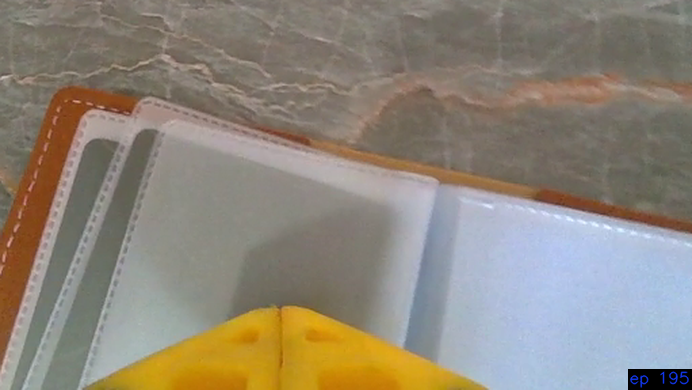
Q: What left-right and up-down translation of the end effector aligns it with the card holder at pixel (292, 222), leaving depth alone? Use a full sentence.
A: Lining the jaws up with the card holder at pixel (292, 222) requires a translation of 1 mm right and 13 mm up.
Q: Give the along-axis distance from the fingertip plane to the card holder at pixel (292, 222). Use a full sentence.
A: The gripper's remaining advance to be level with the card holder at pixel (292, 222) is 16 mm.
